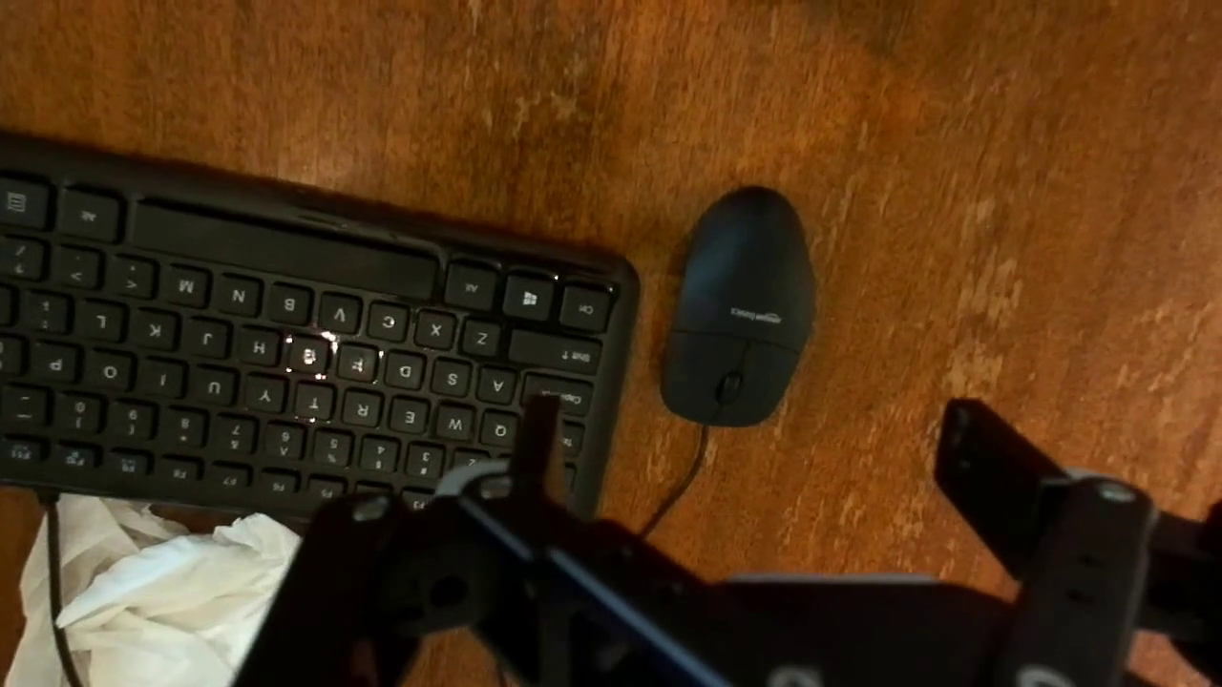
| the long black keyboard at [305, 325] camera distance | 0.28 m |
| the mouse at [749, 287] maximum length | 0.10 m |
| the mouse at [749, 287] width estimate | 0.06 m |
